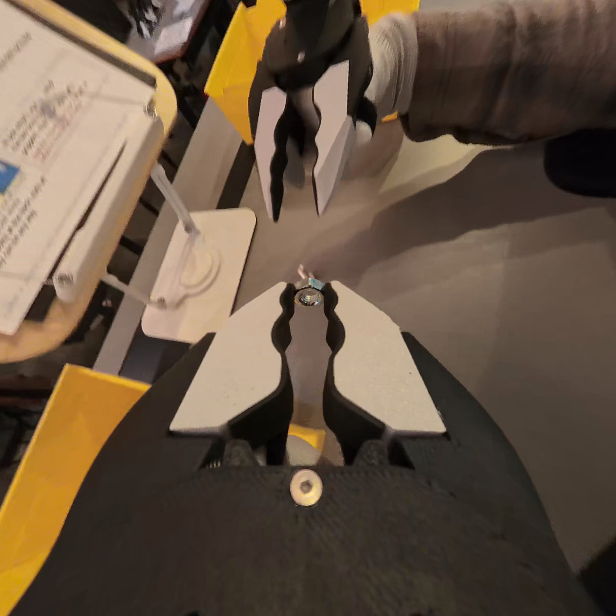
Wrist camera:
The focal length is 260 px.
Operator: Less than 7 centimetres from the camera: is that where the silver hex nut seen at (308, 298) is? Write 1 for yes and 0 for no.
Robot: 0
